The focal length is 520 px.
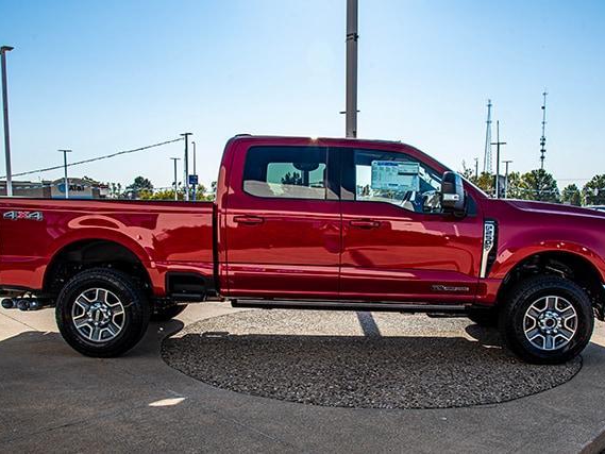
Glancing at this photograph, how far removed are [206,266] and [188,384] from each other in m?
1.17

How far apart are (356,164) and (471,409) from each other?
2.41 m

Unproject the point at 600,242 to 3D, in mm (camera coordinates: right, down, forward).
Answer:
(2801, 150, 4925)

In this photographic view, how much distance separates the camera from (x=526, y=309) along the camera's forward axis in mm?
4932

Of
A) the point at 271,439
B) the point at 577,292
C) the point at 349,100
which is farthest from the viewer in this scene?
the point at 349,100

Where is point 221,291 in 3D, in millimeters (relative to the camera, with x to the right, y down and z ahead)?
(-786, 631, 5089)

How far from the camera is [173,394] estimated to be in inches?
159

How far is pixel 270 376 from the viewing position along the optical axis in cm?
450

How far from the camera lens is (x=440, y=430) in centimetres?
349

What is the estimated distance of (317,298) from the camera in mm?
5051

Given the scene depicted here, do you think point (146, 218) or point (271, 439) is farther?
point (146, 218)

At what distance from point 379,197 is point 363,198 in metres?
0.15

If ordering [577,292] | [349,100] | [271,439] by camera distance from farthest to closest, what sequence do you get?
[349,100], [577,292], [271,439]

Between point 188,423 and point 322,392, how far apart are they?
3.65 feet

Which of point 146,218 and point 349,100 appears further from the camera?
point 349,100

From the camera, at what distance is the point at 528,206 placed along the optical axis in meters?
5.08

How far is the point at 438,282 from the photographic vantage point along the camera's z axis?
4.95 metres

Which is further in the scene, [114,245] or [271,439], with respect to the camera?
[114,245]

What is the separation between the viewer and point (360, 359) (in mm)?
5036

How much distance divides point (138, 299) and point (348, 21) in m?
4.67

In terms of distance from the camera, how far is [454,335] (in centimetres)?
608

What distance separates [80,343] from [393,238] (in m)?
3.14

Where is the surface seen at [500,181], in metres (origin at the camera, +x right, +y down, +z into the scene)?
(17.73, -4.10, 46.92)
